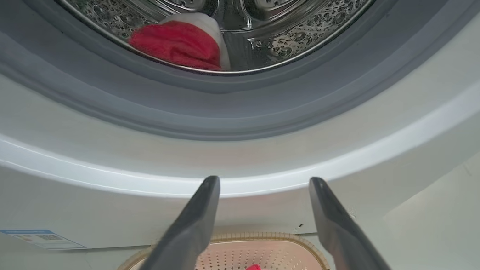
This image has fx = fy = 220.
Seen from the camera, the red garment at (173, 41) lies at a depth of 7.1 in.
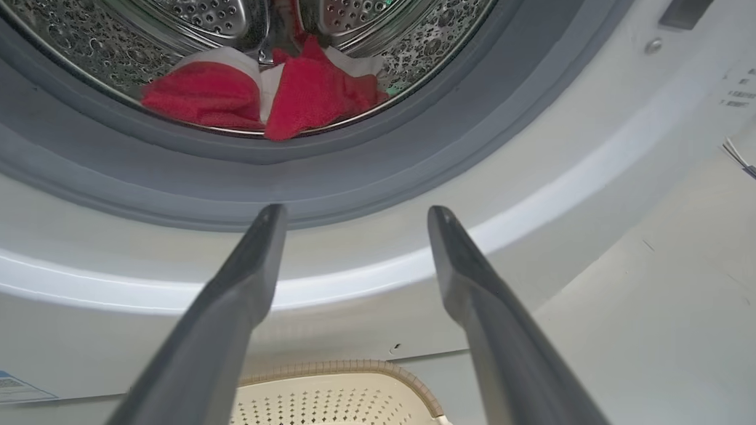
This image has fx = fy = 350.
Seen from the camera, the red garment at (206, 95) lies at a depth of 9.0 in.
